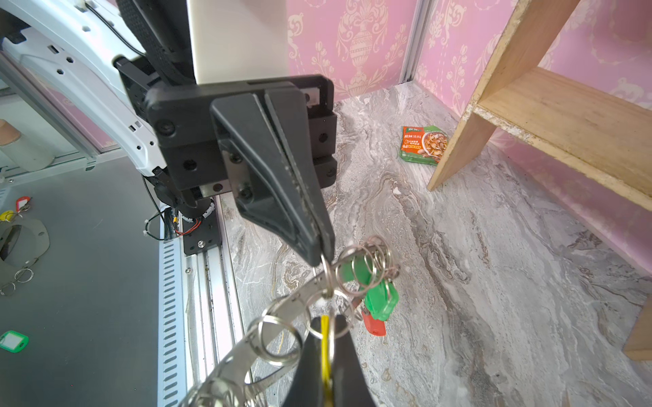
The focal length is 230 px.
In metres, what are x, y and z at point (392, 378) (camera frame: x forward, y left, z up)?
(0.344, -0.097, -0.253)

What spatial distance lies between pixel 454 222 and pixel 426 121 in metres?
0.332

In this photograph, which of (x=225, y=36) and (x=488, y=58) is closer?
(x=225, y=36)

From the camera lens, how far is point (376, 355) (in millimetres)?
360

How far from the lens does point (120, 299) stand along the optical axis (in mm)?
411

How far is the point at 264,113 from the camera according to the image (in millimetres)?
105

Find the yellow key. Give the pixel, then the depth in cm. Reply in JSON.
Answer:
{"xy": [324, 338], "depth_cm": 7.9}

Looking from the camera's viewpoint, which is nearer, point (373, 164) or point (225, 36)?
point (225, 36)

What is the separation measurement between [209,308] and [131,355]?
122 millimetres

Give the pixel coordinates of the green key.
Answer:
[383, 303]

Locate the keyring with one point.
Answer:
(296, 303)

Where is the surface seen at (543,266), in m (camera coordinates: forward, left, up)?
(0.436, -0.412, -0.123)

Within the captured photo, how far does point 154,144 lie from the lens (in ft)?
1.179

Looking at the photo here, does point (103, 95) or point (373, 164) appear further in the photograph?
point (373, 164)

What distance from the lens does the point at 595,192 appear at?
1.580 feet

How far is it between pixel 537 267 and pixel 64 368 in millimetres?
822

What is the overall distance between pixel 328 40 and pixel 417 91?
0.336 metres

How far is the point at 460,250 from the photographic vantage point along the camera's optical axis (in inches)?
18.00

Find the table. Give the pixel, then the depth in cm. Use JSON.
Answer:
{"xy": [458, 247], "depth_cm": 46.1}

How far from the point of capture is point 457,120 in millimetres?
698

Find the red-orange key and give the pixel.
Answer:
(374,326)

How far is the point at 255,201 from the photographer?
13.0 centimetres
